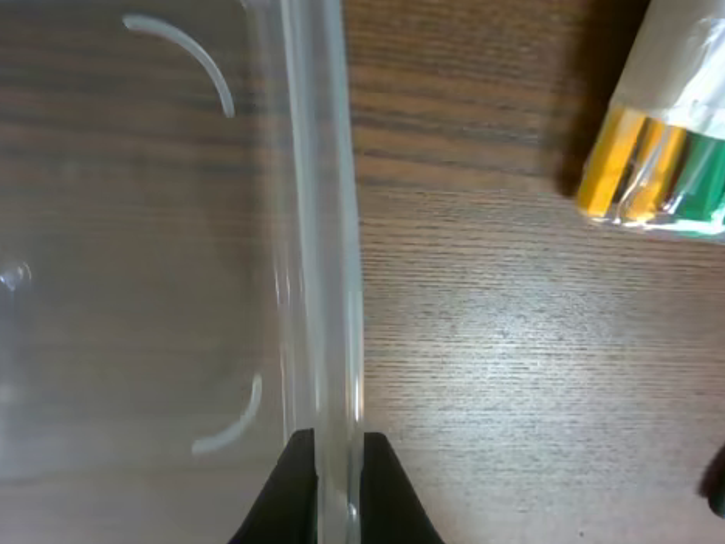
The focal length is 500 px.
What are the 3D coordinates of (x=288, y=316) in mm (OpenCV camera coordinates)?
(-27, 17, 185)

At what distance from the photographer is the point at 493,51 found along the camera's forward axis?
0.530 ft

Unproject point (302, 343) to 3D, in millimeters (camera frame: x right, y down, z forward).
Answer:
(-23, 27, 190)

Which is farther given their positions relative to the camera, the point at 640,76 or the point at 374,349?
the point at 374,349

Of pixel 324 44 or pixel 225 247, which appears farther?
pixel 225 247

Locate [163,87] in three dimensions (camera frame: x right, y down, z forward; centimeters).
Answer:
(-6.1, -5.6, 14.9)

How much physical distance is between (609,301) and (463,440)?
0.280 feet

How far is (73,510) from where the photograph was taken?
0.205 m

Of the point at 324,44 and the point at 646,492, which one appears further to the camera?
the point at 646,492

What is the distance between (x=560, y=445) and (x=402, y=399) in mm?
83

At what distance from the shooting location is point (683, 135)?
153 millimetres

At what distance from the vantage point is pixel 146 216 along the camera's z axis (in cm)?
16.3

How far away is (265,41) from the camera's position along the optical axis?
14.8 cm

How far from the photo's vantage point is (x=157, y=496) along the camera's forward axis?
0.688ft

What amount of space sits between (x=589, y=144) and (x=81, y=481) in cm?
23.6

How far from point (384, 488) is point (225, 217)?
0.120 meters

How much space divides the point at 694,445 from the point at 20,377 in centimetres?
29.9

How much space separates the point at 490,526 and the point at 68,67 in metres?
0.262

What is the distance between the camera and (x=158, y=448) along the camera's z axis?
0.200 metres

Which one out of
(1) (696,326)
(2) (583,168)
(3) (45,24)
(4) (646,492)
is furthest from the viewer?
(4) (646,492)

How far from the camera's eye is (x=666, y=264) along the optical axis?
20.5cm

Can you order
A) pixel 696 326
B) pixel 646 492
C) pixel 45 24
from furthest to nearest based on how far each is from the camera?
pixel 646 492 > pixel 696 326 > pixel 45 24

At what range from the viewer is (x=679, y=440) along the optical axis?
247 millimetres
